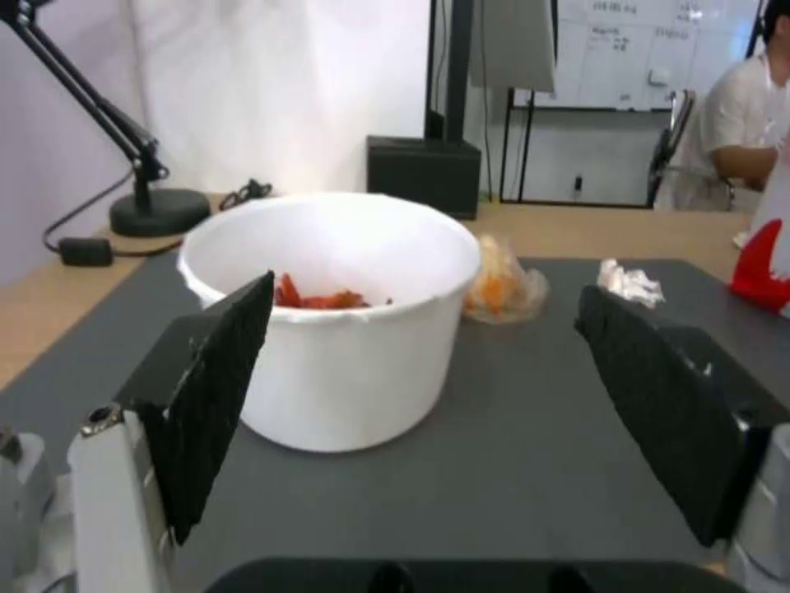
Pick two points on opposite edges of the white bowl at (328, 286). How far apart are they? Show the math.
True size ≈ 21.8 cm
Edges: (328, 193), (328, 451)
Apparent size = 451 - 193 = 258 px
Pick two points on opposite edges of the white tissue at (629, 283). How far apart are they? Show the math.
True size ≈ 7.7 cm
Edges: (600, 272), (662, 296)
Apparent size = √((662 - 600)² + (296 - 272)²) = 66 px
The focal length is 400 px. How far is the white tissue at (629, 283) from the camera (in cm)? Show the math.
Distance from the camera = focal length × true size / apparent size = 400 × 7.7 / 66 = 46.7 cm
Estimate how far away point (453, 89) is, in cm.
89.2
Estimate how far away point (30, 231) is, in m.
0.77
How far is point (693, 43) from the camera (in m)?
2.60
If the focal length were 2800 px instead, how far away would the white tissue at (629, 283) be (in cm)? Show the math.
Distance from the camera = focal length × true size / apparent size = 2800 × 7.7 / 66 = 326.7 cm
